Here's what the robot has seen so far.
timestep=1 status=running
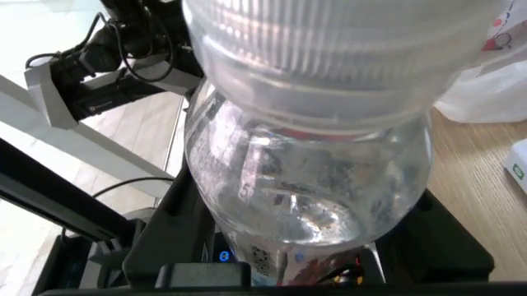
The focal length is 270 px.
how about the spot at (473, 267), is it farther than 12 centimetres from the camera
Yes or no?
no
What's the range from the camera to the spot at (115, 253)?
33.0 centimetres
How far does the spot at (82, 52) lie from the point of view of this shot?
43.6 centimetres
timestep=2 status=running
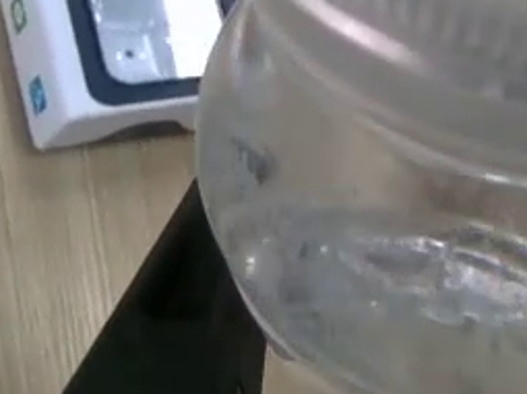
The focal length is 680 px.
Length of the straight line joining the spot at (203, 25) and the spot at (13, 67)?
10.5 centimetres
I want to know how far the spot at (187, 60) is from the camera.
37.3 centimetres
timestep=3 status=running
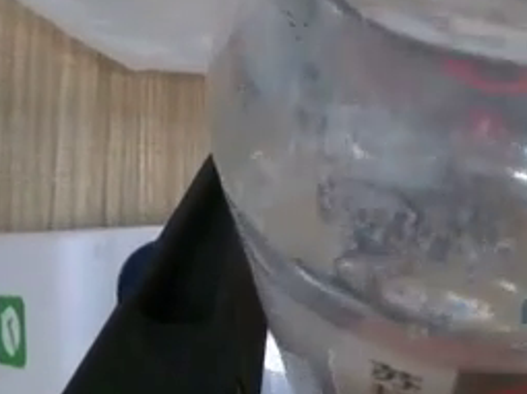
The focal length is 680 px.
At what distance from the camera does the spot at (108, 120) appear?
23.2 centimetres
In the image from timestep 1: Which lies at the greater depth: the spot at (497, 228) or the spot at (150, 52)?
the spot at (150, 52)
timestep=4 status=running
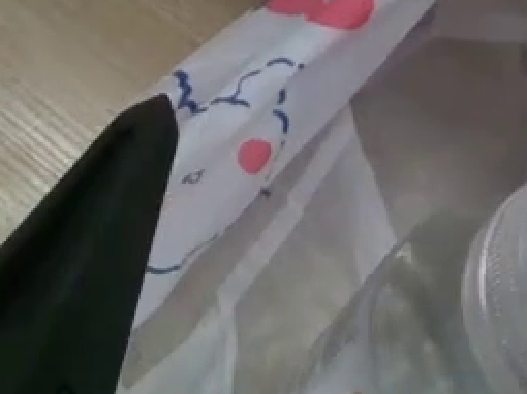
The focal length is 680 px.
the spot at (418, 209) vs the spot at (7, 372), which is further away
the spot at (418, 209)
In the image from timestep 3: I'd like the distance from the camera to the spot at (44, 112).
21.9 centimetres
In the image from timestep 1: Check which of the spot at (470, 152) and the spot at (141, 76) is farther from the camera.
the spot at (141, 76)
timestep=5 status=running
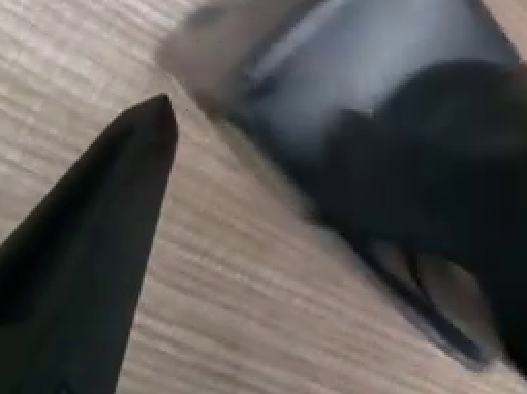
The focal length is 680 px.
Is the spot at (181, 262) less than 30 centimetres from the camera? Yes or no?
yes
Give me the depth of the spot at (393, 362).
21.6 centimetres
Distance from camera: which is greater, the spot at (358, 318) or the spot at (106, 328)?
the spot at (358, 318)
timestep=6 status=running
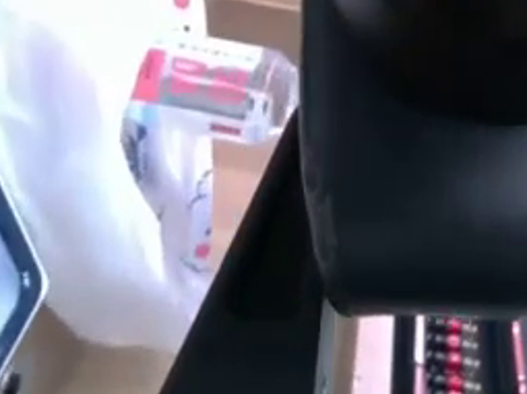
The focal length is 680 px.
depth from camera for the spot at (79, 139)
36.8 centimetres
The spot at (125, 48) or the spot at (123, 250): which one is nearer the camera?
the spot at (125, 48)
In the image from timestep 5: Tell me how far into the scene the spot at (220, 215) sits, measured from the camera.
19.1 centimetres
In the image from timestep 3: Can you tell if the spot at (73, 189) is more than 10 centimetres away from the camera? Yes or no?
yes
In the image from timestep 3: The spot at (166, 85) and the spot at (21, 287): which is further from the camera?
the spot at (166, 85)
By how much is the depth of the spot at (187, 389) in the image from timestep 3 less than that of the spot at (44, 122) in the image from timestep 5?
9.8 centimetres
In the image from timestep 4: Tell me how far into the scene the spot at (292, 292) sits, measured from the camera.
26.6 centimetres
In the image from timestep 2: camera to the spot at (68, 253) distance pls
38.8 centimetres
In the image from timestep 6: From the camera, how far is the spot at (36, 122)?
36.0 centimetres
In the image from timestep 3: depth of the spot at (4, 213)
20.9 centimetres
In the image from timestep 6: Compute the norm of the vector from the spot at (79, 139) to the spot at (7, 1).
7.4 centimetres
